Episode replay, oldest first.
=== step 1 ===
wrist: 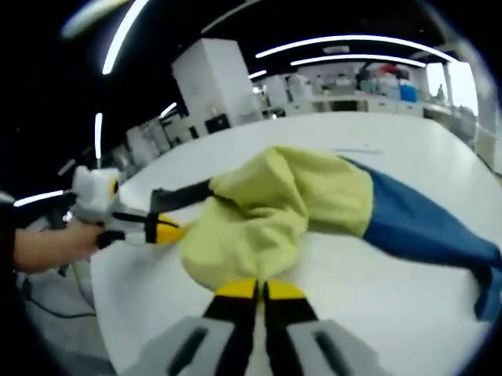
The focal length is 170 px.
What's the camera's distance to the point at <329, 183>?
16.9 cm
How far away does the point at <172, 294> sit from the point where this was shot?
15.5 cm
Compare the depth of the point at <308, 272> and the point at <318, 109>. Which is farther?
The point at <318, 109>
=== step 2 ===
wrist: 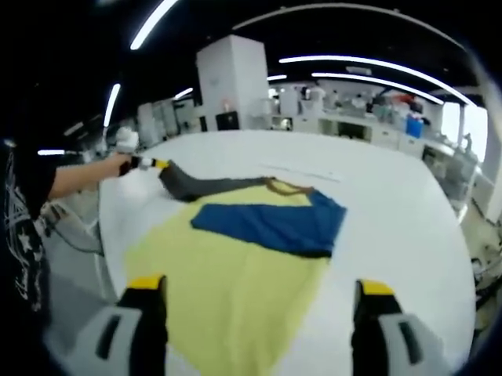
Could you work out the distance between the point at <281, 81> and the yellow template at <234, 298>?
673.0 cm
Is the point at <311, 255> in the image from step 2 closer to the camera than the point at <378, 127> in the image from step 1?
Yes
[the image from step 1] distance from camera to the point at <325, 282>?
12.4 cm
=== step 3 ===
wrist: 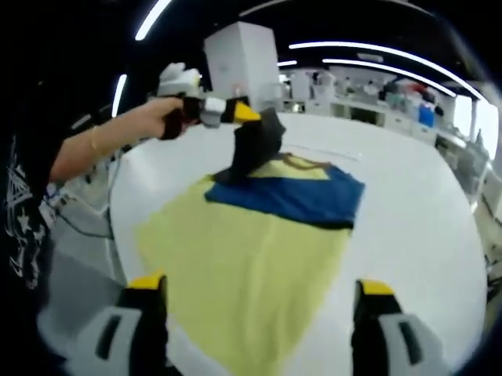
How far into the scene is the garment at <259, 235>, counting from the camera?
24.4 cm
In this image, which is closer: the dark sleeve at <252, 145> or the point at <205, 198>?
The dark sleeve at <252, 145>
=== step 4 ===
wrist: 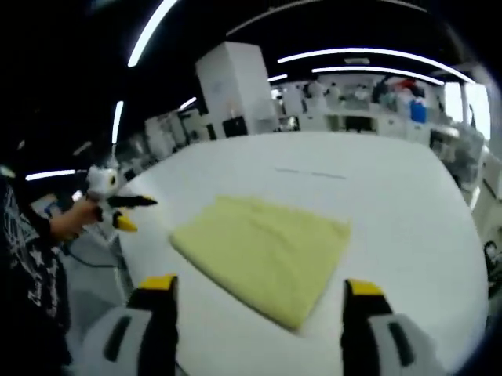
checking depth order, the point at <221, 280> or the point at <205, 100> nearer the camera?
The point at <221, 280>
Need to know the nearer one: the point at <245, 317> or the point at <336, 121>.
The point at <245, 317>
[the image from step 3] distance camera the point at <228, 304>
16.5 cm
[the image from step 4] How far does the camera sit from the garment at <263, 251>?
29.2 cm
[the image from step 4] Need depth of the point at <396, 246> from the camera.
20.9 cm
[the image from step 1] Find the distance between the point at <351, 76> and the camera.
354.1 cm
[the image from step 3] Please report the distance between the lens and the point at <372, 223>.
22.0 cm
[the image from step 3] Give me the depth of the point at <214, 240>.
24.7 cm
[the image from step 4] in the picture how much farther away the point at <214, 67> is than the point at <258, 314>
203.8 cm
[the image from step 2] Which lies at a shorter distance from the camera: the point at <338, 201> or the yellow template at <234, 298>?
The yellow template at <234, 298>
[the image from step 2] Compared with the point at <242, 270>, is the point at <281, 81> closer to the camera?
No
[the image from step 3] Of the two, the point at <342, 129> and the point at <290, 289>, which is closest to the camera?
The point at <290, 289>
